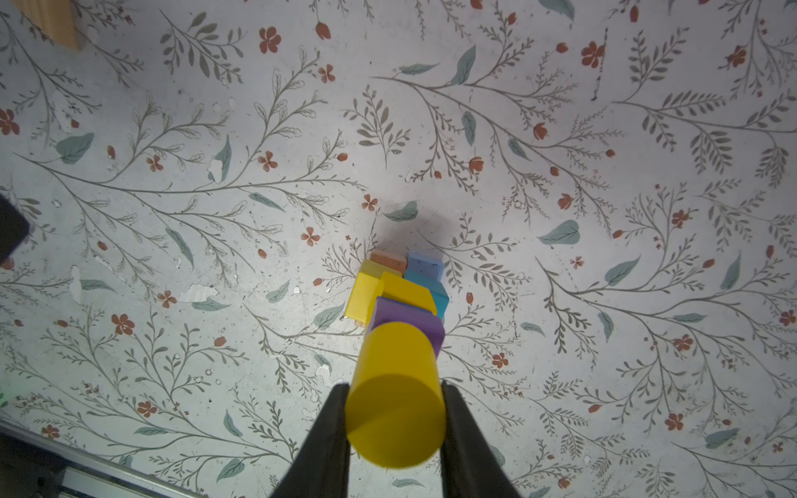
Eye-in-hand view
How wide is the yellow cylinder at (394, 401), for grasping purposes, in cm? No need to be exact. 3
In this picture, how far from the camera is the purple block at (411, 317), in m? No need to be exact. 0.12
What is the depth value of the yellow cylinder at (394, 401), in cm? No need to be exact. 8
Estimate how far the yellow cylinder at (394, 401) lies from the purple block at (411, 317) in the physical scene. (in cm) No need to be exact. 4
